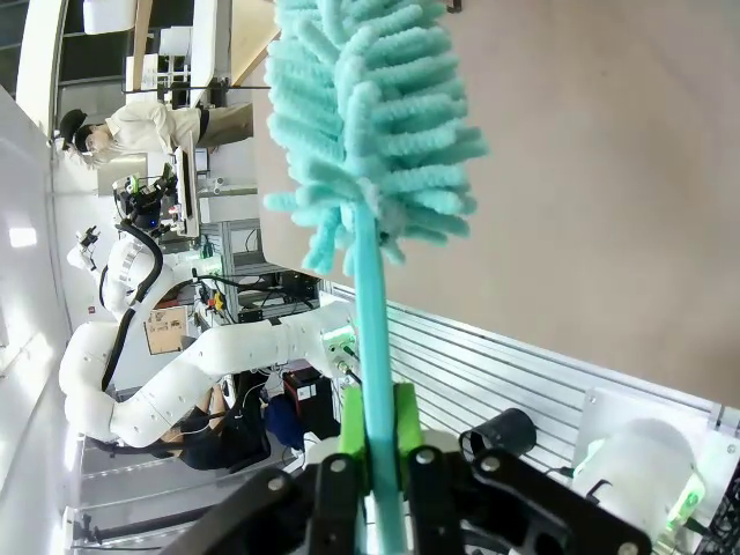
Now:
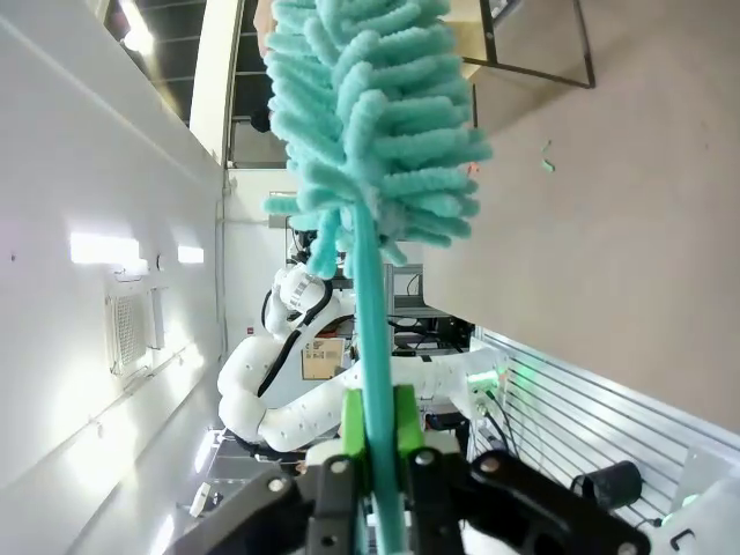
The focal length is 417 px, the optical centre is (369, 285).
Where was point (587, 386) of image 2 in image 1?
[457, 334]
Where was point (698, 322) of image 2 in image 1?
[599, 265]
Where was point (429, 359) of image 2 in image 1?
[278, 321]
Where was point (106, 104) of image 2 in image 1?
out of view
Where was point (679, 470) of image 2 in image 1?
[577, 414]
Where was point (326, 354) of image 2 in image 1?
[170, 324]
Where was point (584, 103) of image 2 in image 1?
[447, 29]
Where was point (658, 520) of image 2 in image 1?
[565, 469]
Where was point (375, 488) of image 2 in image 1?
moved
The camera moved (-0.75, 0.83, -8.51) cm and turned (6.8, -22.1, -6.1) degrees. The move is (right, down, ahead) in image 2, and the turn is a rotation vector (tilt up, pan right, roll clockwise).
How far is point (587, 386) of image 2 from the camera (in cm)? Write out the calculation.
Match in image 1: (457, 334)
Lens distortion: too large to triangulate
Depth: about 67.5 cm
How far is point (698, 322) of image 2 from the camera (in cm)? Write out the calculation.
Match in image 1: (599, 265)
Lens distortion: too large to triangulate
Depth: about 31.4 cm
